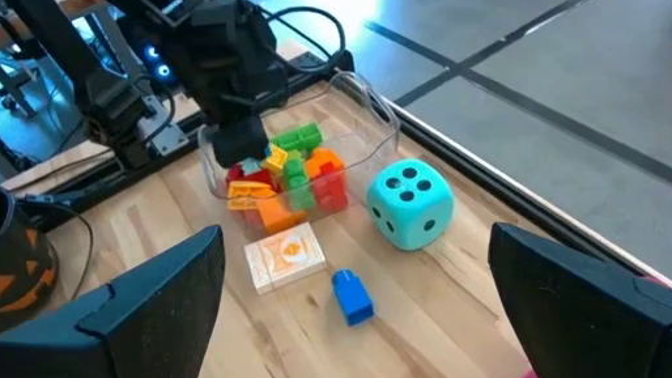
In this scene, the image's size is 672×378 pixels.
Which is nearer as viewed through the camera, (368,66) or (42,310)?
(42,310)

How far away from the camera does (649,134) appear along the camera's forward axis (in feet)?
5.752

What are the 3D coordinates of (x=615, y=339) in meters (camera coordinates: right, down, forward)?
(0.045, 0.024, 0.069)

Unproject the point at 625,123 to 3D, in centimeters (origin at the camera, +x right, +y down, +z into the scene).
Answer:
(123.2, -27.9, 181.0)

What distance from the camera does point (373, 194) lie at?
52.2cm

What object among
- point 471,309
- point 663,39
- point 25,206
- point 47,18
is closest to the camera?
point 471,309

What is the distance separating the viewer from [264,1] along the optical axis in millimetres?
3171

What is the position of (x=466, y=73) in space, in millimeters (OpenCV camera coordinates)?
(675, -599, 2203)

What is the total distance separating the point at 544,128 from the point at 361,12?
4.993 feet

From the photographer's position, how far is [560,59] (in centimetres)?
216.8

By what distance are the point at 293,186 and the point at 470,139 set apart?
1.493 metres

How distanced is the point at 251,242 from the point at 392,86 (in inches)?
70.56

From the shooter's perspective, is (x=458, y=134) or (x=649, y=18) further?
(x=649, y=18)

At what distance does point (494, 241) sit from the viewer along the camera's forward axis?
0.108 meters

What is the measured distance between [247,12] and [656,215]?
5.455 feet

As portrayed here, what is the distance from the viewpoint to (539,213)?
1.741 ft

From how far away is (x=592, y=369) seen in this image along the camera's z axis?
0.074m

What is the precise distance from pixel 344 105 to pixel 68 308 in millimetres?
715

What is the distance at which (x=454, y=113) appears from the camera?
6.613 feet

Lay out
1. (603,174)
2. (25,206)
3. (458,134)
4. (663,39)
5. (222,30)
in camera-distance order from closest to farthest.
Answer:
(222,30) → (25,206) → (603,174) → (458,134) → (663,39)

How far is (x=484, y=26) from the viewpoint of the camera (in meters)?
2.470

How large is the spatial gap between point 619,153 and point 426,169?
1573 mm
